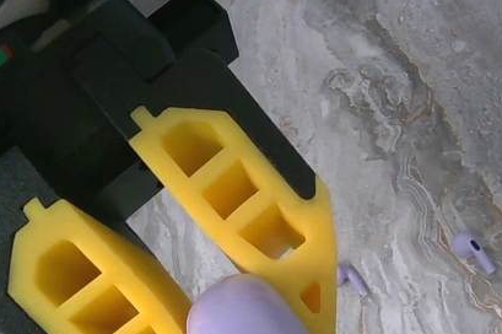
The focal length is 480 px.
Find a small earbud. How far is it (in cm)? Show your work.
Location: (465, 246)
Opposite edges: (455, 235), (491, 272)
Span in pixels = sqrt((491 - 455)^2 + (272 - 235)^2) = 52 px
Physical span: about 3.1 cm
Depth = focal length * physical span / span in pixels = 480 * 3.1 / 52 = 28.6 cm
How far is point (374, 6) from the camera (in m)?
0.425
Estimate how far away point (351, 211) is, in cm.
36.0
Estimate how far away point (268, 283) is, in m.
0.091
